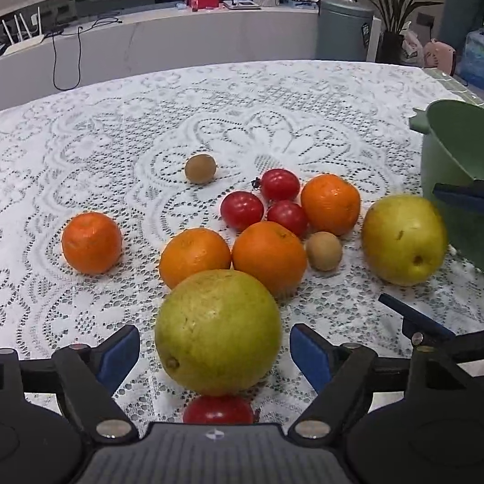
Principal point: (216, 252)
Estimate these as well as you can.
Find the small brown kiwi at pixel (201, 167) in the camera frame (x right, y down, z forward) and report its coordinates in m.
(-0.011, -0.070, 0.281)

